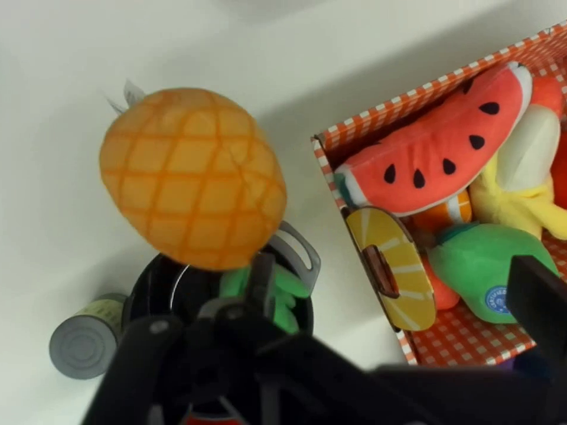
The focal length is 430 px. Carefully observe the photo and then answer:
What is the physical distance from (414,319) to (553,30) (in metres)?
0.197

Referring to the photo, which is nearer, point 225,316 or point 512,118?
point 225,316

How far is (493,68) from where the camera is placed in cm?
26.0

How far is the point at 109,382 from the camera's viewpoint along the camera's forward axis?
92 millimetres

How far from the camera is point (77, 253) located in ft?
1.127

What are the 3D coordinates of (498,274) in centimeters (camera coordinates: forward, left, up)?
(26.2, -13.3, -3.8)

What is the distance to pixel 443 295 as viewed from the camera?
0.303 metres

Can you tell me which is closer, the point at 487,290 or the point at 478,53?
the point at 487,290

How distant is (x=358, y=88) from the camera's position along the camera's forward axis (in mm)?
346

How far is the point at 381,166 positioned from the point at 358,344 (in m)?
0.177

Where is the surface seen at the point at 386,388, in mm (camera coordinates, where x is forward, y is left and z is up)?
(78, -19, -32)

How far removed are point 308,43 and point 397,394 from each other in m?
0.313

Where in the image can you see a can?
[82, 343]

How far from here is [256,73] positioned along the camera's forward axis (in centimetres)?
34.1

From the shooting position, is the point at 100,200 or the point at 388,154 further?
the point at 100,200

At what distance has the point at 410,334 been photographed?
1.015 feet

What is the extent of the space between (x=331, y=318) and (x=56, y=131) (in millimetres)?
260

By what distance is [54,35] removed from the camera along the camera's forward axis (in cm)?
33.3
